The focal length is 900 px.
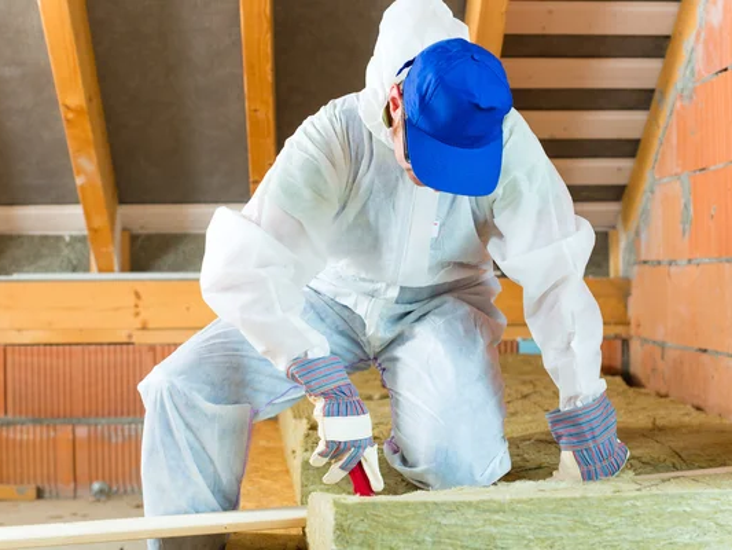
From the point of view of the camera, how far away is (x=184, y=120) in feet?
11.1

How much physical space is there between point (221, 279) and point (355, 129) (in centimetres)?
45

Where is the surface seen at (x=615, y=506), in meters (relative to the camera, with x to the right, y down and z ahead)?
(0.39, 0.36, 1.39)

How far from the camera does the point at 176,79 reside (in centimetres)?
328

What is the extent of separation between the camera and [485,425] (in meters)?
2.07

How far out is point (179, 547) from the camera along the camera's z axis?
178 cm

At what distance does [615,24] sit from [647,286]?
998 mm

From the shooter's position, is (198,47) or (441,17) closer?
(441,17)

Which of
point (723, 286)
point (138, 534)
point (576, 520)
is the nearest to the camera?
point (576, 520)

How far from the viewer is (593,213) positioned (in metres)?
3.72

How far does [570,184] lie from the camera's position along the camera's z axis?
3.60 meters

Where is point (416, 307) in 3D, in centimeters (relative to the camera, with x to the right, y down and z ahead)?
(12, 8, 214)

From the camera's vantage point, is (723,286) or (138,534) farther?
(723,286)

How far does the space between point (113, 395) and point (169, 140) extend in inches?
41.0

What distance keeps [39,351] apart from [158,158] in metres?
0.89

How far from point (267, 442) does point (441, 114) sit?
2153mm

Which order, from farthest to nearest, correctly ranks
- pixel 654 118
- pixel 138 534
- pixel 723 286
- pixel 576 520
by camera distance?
pixel 654 118 → pixel 723 286 → pixel 138 534 → pixel 576 520

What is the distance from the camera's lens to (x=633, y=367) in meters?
3.62

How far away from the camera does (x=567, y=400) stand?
188 centimetres

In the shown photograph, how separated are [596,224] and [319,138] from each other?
7.01ft

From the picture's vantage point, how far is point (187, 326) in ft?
11.6

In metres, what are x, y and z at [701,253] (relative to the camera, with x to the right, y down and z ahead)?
(1.11, -0.07, 2.98)

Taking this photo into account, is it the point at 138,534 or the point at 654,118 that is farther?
the point at 654,118
